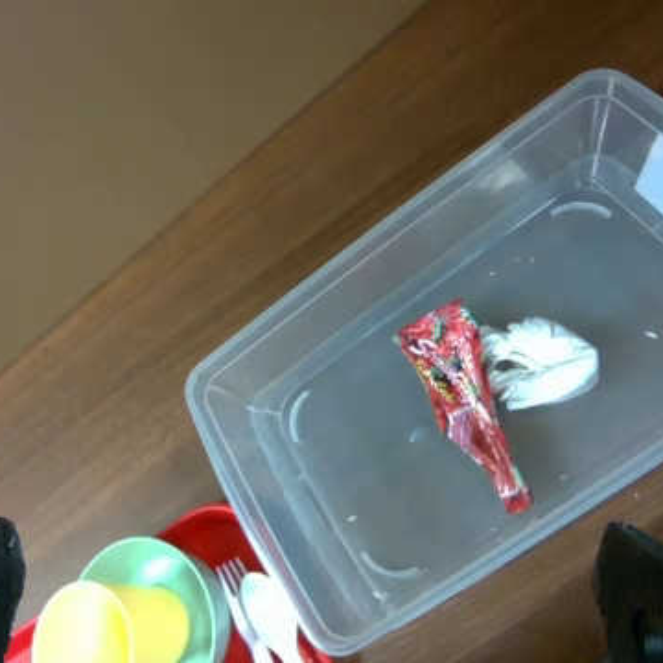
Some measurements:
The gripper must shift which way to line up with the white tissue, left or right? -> right
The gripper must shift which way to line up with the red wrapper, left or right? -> right
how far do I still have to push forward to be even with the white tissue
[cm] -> 25.8
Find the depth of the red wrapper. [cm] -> 37.3
